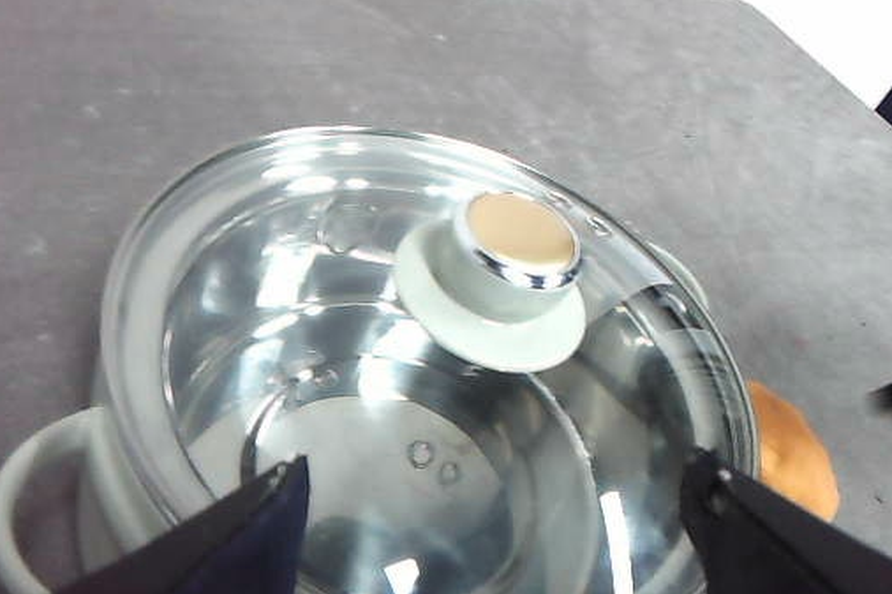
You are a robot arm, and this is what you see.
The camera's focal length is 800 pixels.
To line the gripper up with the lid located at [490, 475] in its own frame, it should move 0.003m left and 0.131m down.
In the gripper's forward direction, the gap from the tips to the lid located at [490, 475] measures 0.213m.
